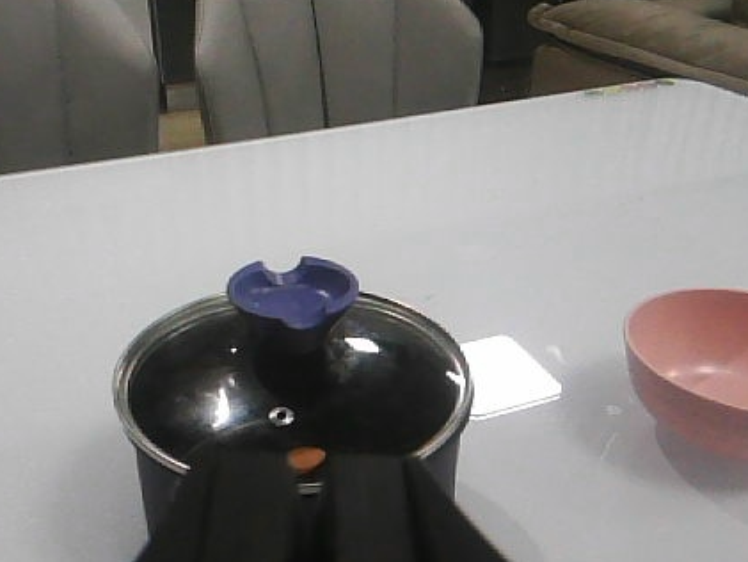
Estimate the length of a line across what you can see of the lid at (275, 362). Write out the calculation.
Actual size ≈ 17.1 cm
Endpoints: (116, 372), (460, 351)
Apparent size = sqrt((460 - 116)^2 + (372 - 351)^2) = 345 px
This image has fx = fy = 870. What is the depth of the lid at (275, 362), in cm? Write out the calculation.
Depth = focal length * actual size / apparent size = 870 * 17.1 / 345 = 43.1 cm
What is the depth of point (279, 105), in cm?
140.8
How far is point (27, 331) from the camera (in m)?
0.631
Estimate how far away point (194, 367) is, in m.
0.435
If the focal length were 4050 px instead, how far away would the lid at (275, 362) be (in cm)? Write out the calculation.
Depth = focal length * actual size / apparent size = 4050 * 17.1 / 345 = 200.7 cm
